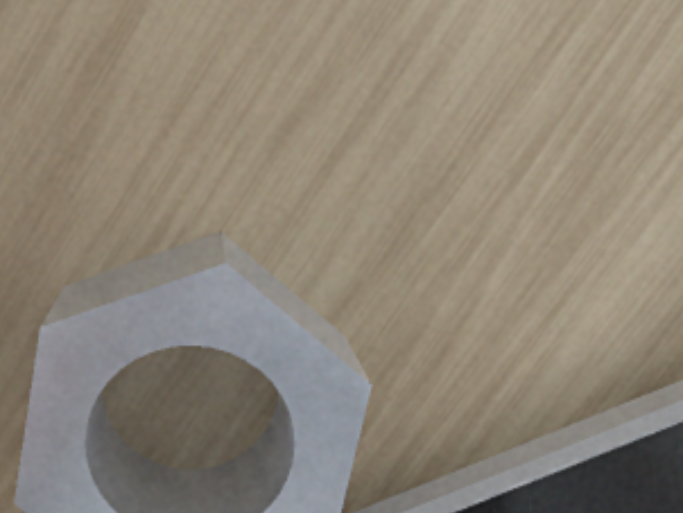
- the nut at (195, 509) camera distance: 11.8 cm
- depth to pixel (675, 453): 13.1 cm
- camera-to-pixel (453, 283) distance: 13.0 cm
